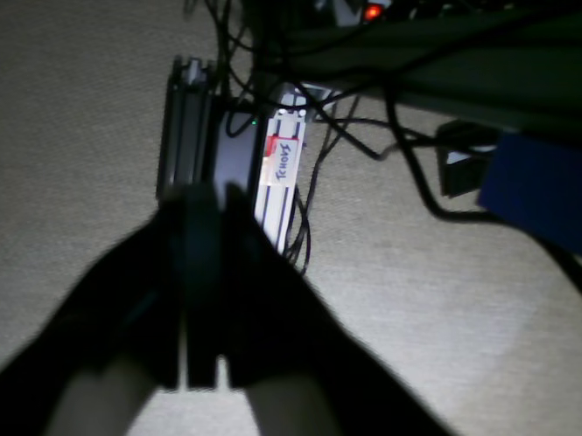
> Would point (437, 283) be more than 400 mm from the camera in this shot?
Yep.
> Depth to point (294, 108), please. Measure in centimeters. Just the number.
73.7
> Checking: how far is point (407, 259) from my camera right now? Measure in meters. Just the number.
0.950
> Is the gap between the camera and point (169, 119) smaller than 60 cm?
Nope.
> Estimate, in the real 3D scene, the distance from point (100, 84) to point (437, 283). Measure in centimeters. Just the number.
71.7
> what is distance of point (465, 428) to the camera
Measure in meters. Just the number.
1.141
